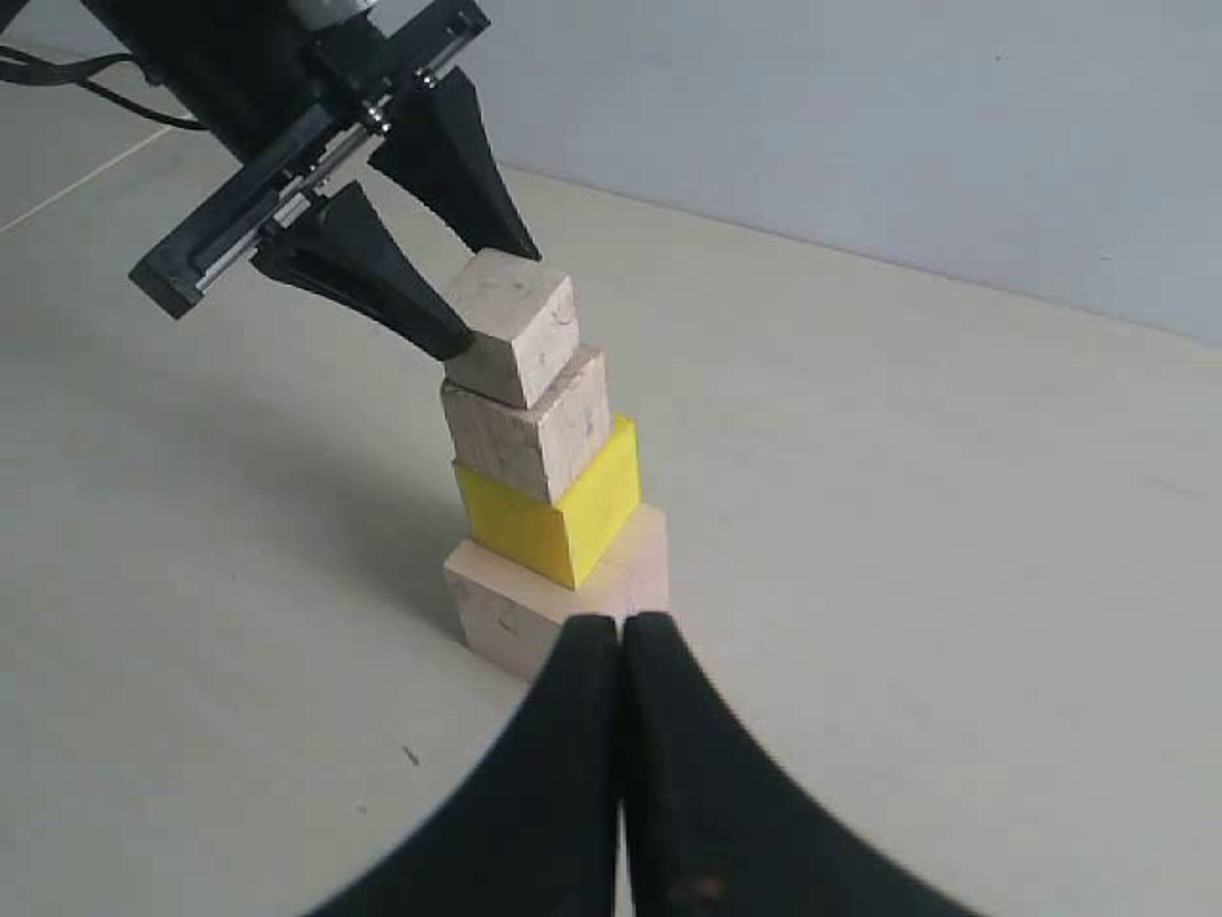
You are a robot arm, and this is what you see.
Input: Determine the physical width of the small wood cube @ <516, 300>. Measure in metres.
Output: Best guess: 0.052 metres.
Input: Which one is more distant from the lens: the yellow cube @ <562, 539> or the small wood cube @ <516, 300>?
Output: It's the yellow cube.
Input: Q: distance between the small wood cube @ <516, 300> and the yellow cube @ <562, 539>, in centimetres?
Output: It comes to 11.6 centimetres.
